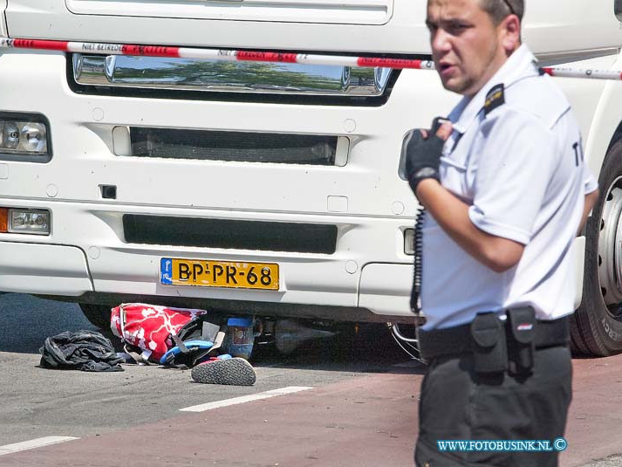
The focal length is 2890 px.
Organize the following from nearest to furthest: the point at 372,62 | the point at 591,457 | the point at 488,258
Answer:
the point at 488,258 < the point at 591,457 < the point at 372,62

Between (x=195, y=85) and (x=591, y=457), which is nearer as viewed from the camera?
(x=591, y=457)

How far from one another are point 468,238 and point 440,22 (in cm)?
51

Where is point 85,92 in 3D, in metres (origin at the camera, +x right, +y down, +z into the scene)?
(-1.10, -0.68, 14.08)

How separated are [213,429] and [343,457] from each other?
101 centimetres

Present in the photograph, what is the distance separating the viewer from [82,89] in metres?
14.1

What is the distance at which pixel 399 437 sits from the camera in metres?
11.1

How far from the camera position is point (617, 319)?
15125 mm

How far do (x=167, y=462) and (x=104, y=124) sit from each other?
3.99 metres

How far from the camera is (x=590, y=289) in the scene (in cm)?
1444

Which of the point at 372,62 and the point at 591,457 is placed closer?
the point at 591,457

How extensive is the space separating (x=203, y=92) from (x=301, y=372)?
4.78ft

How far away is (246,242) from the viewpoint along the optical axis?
1392cm

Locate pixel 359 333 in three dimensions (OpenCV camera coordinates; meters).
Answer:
(0.28, 0.57, 16.64)

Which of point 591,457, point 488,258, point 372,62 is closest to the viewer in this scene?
point 488,258

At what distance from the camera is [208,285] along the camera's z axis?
14.0 m

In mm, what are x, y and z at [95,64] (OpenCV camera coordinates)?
(-1044, -820, 13995)

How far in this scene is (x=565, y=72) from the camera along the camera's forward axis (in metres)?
13.2

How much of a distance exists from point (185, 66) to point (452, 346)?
8.19 metres

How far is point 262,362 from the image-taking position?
14632 mm

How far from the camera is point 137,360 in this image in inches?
575

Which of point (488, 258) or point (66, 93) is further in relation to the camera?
point (66, 93)

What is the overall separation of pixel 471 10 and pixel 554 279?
0.55 metres
